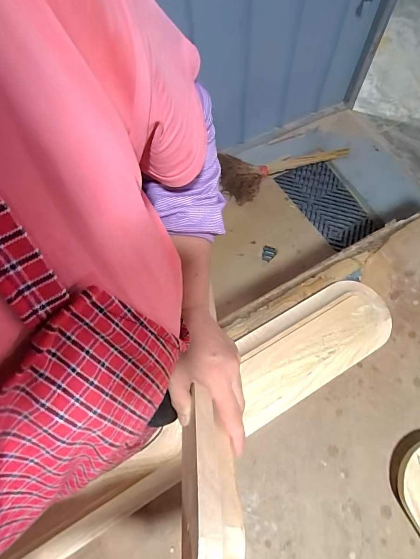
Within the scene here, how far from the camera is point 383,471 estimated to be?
1.434 feet

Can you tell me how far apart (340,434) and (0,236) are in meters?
0.494

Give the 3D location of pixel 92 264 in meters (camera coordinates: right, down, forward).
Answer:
(-0.058, -0.008, 0.166)

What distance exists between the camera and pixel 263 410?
1.511 ft

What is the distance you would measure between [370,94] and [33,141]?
212.8 cm

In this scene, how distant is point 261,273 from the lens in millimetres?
1330

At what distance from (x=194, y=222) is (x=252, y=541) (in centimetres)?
41.2

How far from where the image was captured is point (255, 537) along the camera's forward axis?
16.38 inches

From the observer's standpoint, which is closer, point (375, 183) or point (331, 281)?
point (331, 281)

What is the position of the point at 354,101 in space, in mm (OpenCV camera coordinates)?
(733, -900, 1586)

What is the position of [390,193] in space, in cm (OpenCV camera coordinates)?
(91.0, -43.1, 156.3)

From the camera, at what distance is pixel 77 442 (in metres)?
0.187

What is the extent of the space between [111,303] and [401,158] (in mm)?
1734

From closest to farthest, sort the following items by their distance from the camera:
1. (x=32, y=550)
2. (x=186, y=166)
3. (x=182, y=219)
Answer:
(x=186, y=166), (x=182, y=219), (x=32, y=550)

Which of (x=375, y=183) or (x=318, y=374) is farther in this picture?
(x=375, y=183)

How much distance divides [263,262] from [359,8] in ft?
3.307

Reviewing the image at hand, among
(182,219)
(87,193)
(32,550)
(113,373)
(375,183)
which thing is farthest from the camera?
(375,183)

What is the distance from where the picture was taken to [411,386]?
480 millimetres

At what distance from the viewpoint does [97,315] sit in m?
0.171

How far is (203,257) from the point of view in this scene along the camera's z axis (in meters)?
0.330

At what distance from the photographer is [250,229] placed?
1.390 metres
